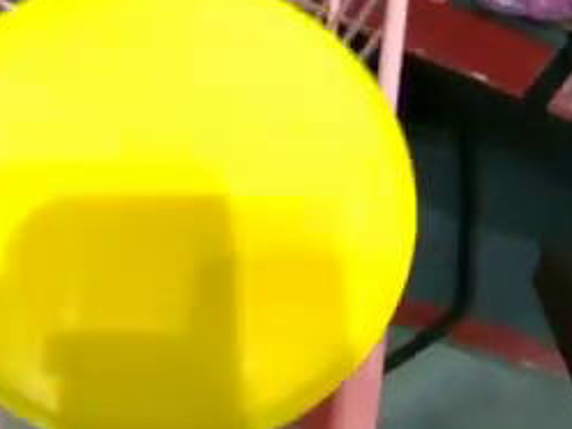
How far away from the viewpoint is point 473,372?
3.468ft

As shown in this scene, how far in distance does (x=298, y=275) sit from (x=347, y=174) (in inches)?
0.62

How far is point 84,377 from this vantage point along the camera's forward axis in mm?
90

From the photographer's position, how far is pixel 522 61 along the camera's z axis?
0.568m

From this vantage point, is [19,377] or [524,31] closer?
[19,377]

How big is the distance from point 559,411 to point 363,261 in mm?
1099

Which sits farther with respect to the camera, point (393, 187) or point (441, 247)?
point (441, 247)

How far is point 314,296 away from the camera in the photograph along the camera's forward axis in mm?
97

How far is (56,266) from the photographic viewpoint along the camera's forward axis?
0.297 ft

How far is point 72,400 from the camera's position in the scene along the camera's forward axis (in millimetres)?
89

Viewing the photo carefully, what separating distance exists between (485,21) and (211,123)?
1.602 feet

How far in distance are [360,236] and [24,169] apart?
44 mm

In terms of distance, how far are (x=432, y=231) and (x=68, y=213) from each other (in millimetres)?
888

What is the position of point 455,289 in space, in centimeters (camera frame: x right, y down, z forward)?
(20.5, 9.5, 94.9)

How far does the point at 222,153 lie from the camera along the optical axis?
98 mm

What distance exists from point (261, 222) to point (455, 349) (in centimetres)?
95.5

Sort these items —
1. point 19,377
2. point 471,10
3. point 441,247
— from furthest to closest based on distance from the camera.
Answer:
point 441,247, point 471,10, point 19,377

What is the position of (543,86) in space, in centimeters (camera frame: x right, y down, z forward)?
(18.4, -9.1, 58.4)

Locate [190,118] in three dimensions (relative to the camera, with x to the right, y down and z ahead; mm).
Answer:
(-13, -12, 99)

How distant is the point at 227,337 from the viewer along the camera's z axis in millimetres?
93

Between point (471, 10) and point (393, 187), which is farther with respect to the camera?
point (471, 10)

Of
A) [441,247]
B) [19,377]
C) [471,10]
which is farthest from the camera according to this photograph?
[441,247]

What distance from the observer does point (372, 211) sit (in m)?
0.103
